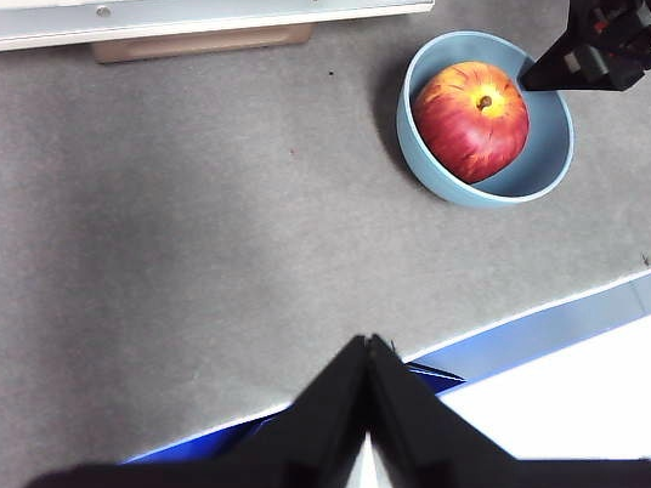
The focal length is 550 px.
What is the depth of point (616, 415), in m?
0.405
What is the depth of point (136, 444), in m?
0.281
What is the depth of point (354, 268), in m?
0.345
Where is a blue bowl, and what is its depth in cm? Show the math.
Location: (533, 174)
Endpoints: (397, 118), (570, 118)
Size in the image = 570 - 397 = 173 px
Actual size: about 11.5 cm
Depth = focal length * actual size / size in the image = 550 * 11.5 / 173 = 36.6 cm
